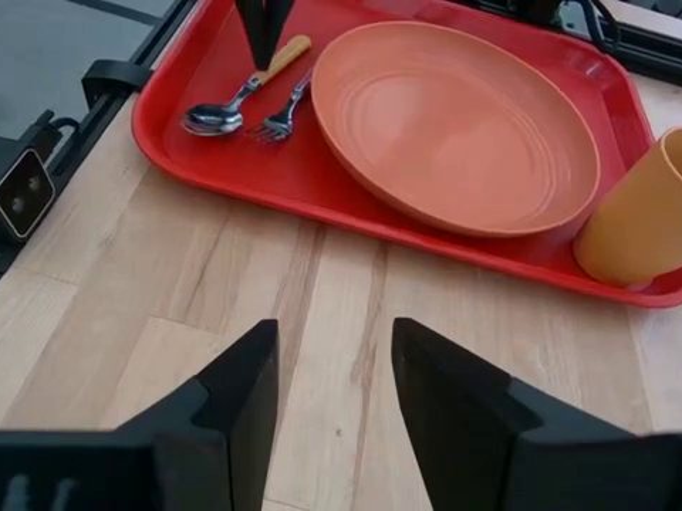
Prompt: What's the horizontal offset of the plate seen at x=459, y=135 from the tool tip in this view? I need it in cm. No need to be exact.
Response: right: 14 centimetres

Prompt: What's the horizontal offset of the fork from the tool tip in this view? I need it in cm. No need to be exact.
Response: left: 2 centimetres

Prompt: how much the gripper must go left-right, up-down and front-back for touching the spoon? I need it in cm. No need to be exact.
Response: left: 7 centimetres; up: 3 centimetres; forward: 26 centimetres

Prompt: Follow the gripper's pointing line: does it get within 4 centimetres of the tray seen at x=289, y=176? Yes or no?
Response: yes

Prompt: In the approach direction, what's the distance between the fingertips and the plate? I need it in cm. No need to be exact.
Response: 31 centimetres

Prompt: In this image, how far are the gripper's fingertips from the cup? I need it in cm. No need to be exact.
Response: 28 centimetres

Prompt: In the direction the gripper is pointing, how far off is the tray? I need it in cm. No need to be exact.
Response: 25 centimetres

